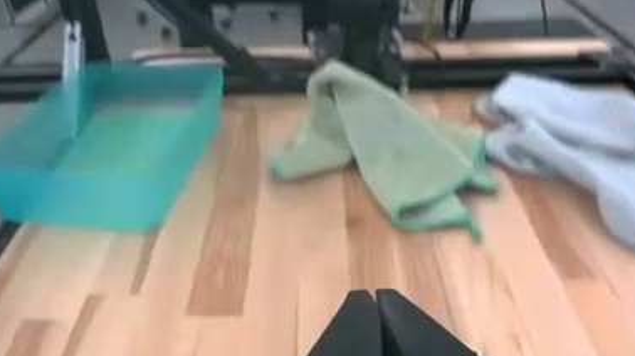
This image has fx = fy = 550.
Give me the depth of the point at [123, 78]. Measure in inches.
28.1
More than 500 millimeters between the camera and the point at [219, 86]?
yes
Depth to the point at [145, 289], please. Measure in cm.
45.2
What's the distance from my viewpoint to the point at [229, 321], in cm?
42.0
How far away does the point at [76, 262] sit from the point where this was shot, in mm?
483
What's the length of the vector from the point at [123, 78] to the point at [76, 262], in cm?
31.0
